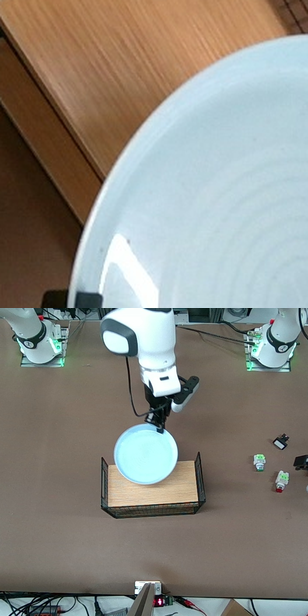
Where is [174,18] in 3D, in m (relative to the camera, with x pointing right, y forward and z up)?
(0.011, 0.314, 0.079)

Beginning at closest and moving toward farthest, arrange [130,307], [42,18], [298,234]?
[130,307] < [298,234] < [42,18]

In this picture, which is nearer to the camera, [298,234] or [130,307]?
[130,307]

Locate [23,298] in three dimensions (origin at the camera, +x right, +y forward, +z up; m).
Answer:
(-0.105, 0.432, -0.116)

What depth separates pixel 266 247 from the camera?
188 millimetres

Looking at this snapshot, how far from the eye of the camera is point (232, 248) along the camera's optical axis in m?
0.184

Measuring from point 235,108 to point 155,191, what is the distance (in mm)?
38

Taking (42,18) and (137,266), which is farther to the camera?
(42,18)

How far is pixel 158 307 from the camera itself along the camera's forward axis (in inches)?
6.90

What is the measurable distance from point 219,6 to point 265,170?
0.167 meters

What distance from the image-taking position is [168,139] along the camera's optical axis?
6.79 inches

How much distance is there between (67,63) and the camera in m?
0.289

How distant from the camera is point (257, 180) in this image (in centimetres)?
18.6

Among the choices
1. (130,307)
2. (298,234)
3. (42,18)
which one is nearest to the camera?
(130,307)

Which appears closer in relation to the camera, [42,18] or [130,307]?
[130,307]

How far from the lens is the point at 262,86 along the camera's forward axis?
0.182 metres

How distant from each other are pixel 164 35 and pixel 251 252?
0.162 meters

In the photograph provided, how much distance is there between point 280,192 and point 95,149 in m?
0.129

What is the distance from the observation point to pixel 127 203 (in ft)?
0.554

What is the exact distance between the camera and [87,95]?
293 millimetres

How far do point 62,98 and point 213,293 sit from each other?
0.147 metres

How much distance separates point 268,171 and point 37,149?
277mm

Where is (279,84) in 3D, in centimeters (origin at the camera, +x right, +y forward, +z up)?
(4.2, 18.5, 2.3)
